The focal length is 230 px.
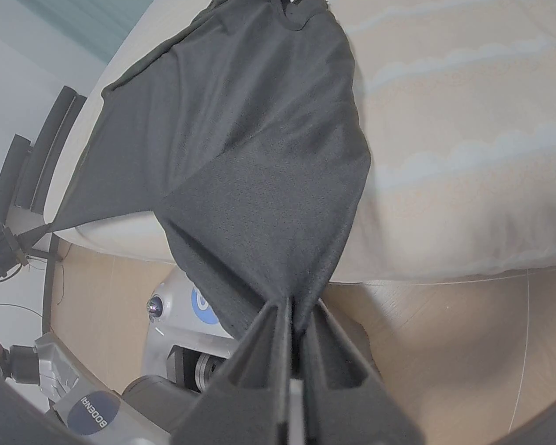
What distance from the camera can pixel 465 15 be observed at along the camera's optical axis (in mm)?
101

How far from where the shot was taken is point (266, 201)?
14.8 centimetres

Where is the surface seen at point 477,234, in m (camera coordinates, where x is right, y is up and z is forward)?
(0.110, -0.011, 0.100)

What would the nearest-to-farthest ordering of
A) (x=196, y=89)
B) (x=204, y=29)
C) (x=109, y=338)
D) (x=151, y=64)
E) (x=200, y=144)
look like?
1. (x=200, y=144)
2. (x=196, y=89)
3. (x=204, y=29)
4. (x=151, y=64)
5. (x=109, y=338)

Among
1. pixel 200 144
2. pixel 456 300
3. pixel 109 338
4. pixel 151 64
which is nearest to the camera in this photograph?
pixel 200 144

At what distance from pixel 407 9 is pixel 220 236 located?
0.254m

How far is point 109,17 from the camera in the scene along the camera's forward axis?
1223 millimetres

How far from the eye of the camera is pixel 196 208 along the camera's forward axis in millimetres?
177

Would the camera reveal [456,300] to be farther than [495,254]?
Yes

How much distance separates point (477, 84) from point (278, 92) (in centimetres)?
15.3

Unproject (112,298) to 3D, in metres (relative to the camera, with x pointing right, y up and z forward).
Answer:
(-0.856, -0.422, 1.031)

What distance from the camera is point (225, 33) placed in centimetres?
24.9

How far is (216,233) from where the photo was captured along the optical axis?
0.163m

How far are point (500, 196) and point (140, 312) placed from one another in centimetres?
114.3

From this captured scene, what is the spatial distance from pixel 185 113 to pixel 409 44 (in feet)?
0.766

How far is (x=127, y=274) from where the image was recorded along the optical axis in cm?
99.9

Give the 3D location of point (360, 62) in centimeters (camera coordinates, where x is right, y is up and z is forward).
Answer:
(6.6, 12.5, 14.5)

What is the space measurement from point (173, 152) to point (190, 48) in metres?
0.213

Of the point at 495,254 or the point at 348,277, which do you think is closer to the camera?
the point at 495,254

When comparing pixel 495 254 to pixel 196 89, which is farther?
pixel 196 89

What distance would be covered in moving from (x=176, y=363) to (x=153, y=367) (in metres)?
0.083

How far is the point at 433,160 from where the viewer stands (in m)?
0.111

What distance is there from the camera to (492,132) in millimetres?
93
